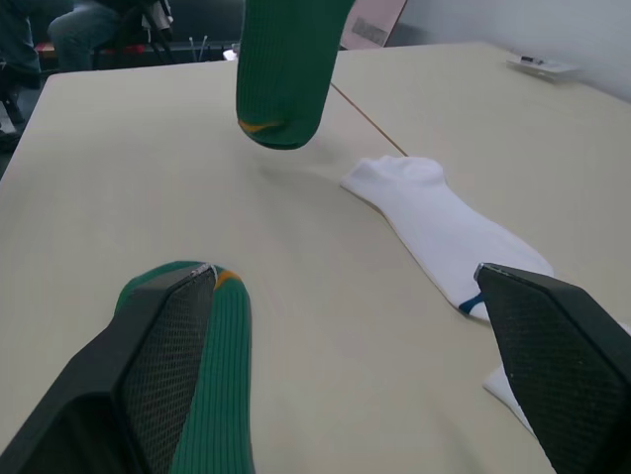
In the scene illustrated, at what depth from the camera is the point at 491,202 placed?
0.357 metres

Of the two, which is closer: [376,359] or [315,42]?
[376,359]

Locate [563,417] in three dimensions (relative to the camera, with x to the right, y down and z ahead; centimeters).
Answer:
(4.5, 3.3, 6.9)

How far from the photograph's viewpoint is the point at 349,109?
502 mm

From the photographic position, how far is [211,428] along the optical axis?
180mm

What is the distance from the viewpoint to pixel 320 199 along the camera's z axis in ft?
1.136

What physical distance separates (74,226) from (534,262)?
1.163 feet

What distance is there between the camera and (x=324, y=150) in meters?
0.414

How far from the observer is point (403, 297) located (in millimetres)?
265

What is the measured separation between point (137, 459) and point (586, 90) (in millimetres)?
787

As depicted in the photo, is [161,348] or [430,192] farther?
[430,192]

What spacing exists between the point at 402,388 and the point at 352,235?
131 millimetres

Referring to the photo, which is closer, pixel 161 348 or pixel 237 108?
pixel 161 348

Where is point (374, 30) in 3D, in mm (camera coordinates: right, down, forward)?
(164, -569, 1059)

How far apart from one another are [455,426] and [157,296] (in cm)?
18.5

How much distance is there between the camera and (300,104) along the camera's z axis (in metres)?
0.334

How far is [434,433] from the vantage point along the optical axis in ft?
0.646

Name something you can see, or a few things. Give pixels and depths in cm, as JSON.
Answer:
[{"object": "flat green sock", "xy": [212, 397], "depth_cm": 19.2}]
